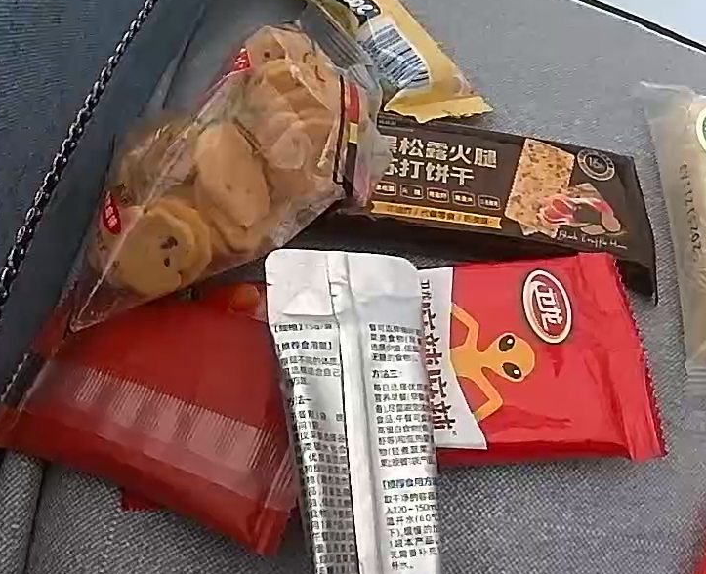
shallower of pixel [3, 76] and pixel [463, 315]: Pixel [3, 76].
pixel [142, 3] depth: 21.8 cm.
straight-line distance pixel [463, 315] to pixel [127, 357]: 8.8 cm.
